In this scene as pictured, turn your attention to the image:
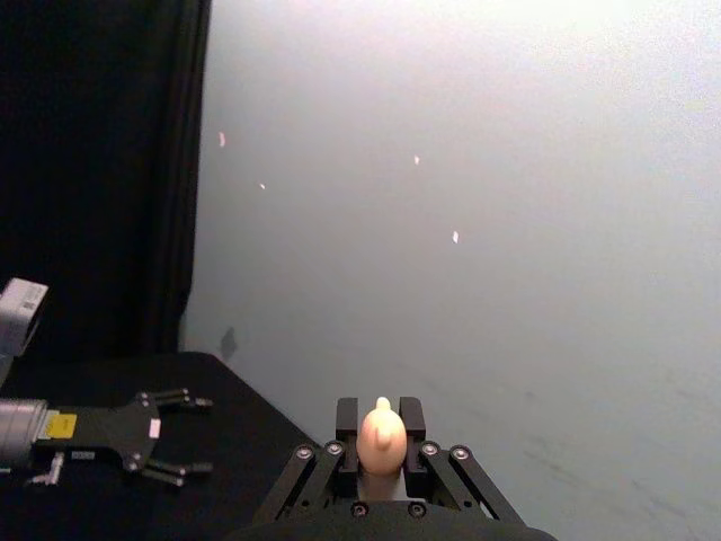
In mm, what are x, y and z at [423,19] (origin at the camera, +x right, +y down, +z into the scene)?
(82, -319, 559)

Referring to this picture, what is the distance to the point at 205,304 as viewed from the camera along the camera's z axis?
978 mm

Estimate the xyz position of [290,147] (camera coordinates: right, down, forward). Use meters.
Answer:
(-0.116, -0.211, 0.757)

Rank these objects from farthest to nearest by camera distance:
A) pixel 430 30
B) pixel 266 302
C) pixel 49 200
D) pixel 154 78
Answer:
1. pixel 154 78
2. pixel 49 200
3. pixel 266 302
4. pixel 430 30

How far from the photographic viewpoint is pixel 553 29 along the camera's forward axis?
44.0 cm

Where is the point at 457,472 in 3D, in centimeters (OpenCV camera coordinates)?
(2.9, 5.9, 13.0)

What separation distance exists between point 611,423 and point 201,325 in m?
0.83

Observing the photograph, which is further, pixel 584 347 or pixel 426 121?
pixel 426 121

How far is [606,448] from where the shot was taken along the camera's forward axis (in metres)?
0.40

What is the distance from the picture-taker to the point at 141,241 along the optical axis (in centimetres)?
100.6

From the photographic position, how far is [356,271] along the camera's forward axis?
636 mm

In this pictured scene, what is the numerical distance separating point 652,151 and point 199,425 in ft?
2.20

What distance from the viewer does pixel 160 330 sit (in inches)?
40.21

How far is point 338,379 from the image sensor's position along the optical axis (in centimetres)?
66.3

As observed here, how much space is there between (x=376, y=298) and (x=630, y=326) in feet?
1.01

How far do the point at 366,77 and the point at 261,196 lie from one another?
301 millimetres

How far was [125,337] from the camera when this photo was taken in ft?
3.39

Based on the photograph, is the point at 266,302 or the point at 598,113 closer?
the point at 598,113

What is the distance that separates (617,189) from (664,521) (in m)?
0.28

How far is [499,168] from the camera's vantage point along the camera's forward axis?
47.9 cm

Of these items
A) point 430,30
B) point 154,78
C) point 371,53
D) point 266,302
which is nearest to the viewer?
point 430,30

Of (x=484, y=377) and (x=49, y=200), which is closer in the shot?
(x=484, y=377)

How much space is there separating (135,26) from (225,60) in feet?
0.63
